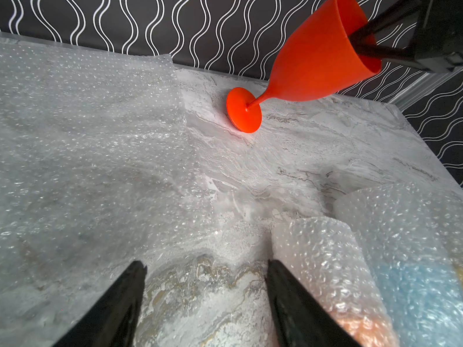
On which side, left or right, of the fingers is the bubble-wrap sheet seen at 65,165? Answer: left
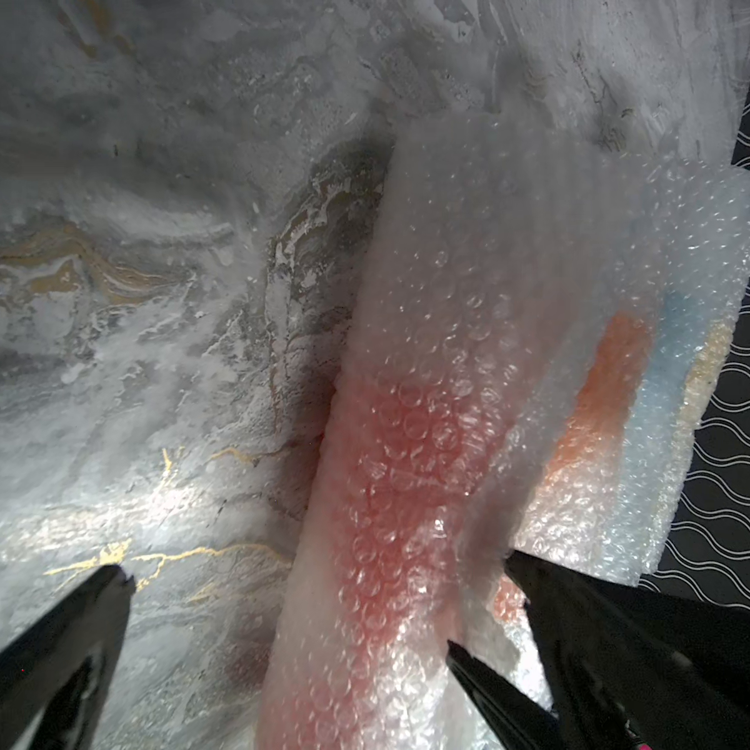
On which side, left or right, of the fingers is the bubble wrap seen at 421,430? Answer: right
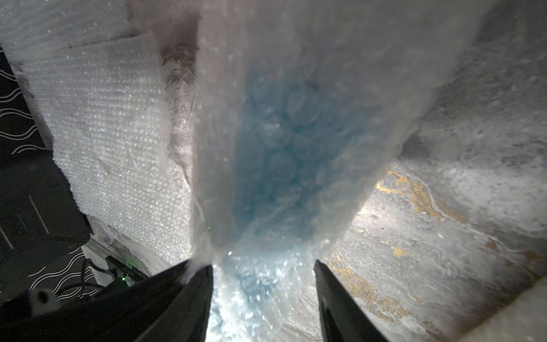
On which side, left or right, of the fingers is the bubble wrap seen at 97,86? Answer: left
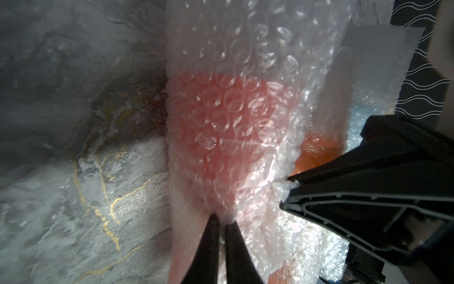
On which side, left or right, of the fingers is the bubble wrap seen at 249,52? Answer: right
